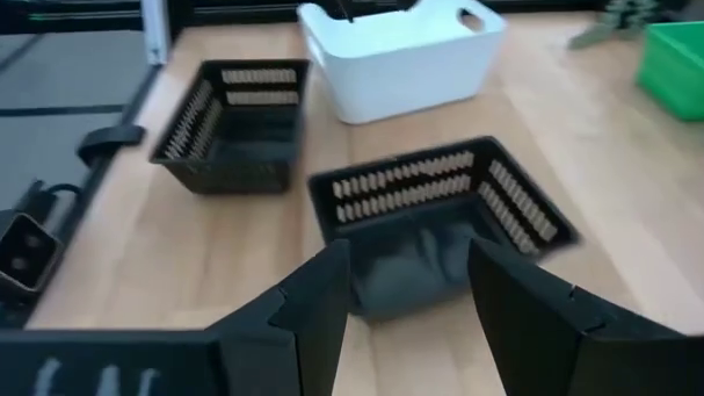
<question>sideways + vertical offset from gripper axis to the bright green basket at (689, 77)
Options: 0.31 metres right, 0.03 metres up | 0.31 metres left, 0.03 metres down | 0.31 metres left, 0.03 metres up | 0.31 metres right, 0.03 metres down</question>
<answer>0.31 metres right, 0.03 metres up</answer>
<question>How much space is there between your fingertips and the black basket at (227, 146)?
Options: 0.60 metres | 0.31 metres | 1.14 metres | 2.17 metres</question>
<answer>0.31 metres</answer>
<question>Would the gripper still be short of the bright green basket at (689, 77) after advancing 0.2 metres in the direction it points?
Options: Yes | No</question>
<answer>Yes</answer>
